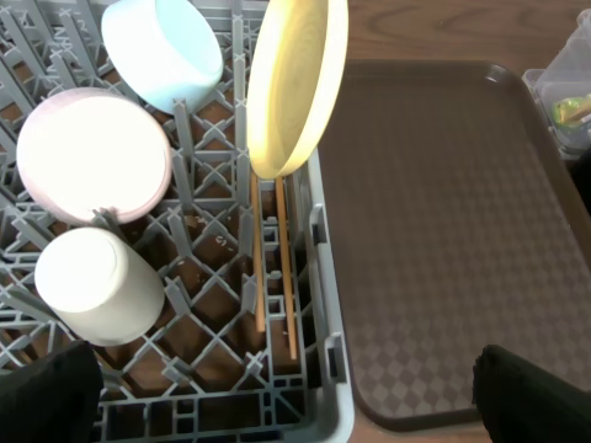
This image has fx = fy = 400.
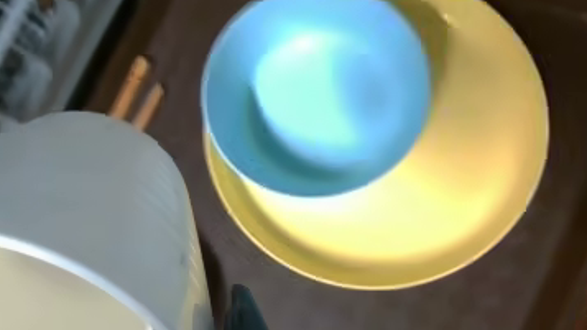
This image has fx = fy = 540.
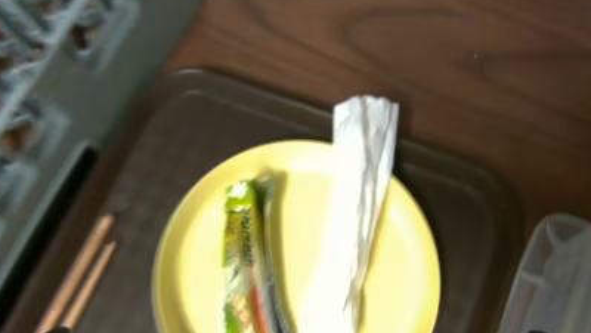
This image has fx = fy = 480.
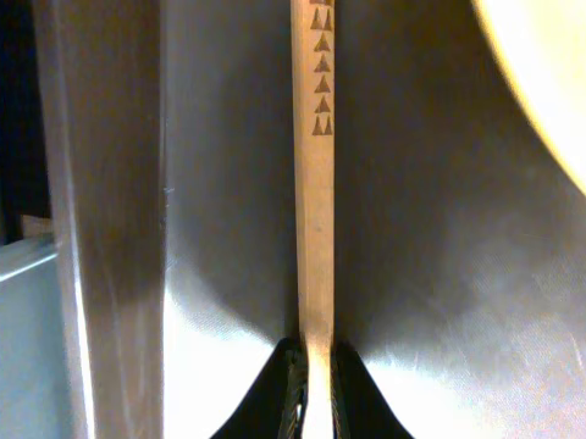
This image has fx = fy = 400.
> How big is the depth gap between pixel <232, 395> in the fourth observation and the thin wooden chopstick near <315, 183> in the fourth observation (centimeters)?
2.4 centimetres
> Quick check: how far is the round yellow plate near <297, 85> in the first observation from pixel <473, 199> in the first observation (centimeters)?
23.5 centimetres
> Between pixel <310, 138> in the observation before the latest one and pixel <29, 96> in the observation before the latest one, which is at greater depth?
pixel <310, 138> in the observation before the latest one
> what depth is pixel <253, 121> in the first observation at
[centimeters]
35.1 centimetres
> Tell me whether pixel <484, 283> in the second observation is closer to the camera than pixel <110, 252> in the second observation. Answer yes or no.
no
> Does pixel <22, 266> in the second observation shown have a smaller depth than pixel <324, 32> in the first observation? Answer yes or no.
yes
